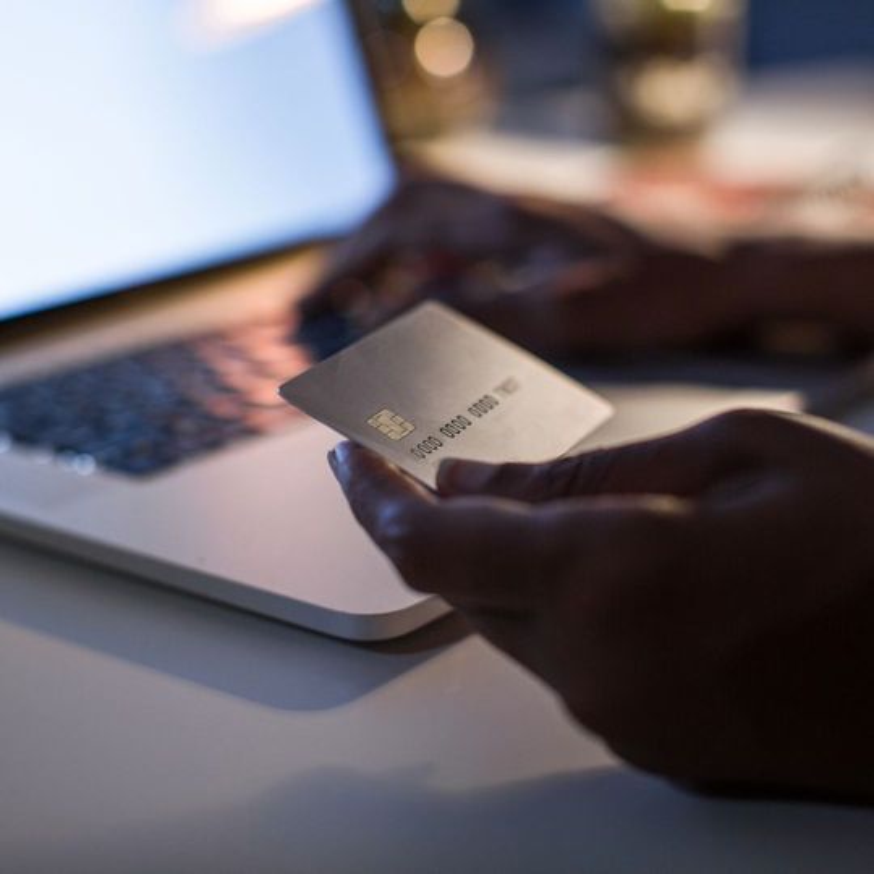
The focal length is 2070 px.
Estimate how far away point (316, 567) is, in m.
0.56
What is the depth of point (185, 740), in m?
0.50
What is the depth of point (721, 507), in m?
0.44
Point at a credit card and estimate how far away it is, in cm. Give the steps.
Location: (445, 397)
Edge pixels: (287, 384), (610, 413)
Size in the image = √((610 - 287)² + (413 - 384)²) = 324 px
Actual size ≈ 8.2 cm
Depth = focal length × actual size / size in the image = 2070 × 8.2 / 324 = 52.4 cm
